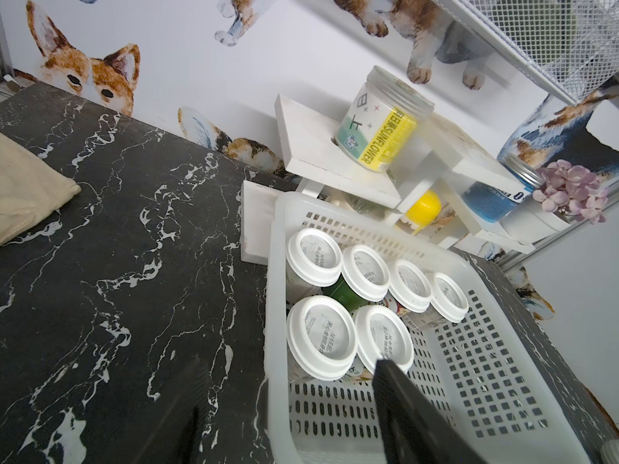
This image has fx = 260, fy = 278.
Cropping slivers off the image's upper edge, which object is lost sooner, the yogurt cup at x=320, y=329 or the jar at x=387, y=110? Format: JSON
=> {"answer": "the jar"}
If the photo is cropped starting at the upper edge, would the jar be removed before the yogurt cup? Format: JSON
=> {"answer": "yes"}
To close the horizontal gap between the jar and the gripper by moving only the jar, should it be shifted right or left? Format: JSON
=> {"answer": "left"}
